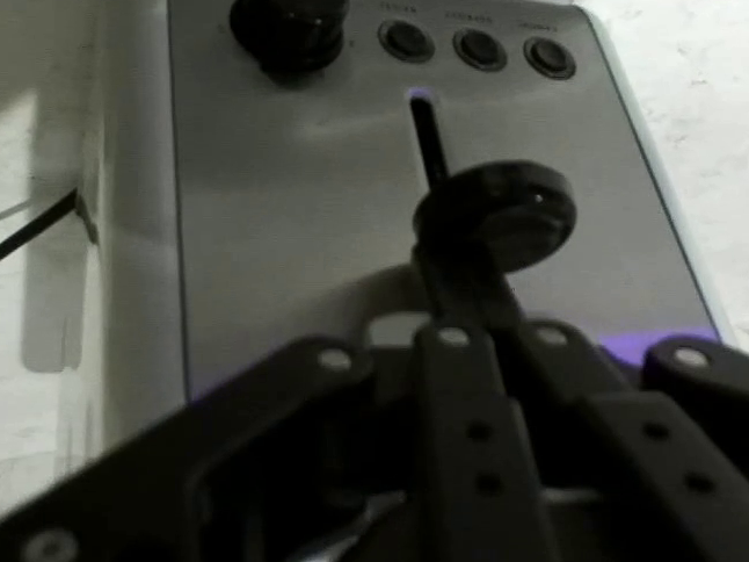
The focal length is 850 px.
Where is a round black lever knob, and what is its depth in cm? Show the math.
Location: (500, 207)
Edge pixels: (432, 188), (569, 234)
Apparent size = sqrt((569 - 432)**2 + (234 - 188)**2) = 145 px
Real size ~ 2.8 cm
Depth = focal length * real size / apparent size = 850 * 2.8 / 145 = 16.4 cm
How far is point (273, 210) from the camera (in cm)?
19.3
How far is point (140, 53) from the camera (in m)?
0.212
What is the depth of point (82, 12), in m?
0.268
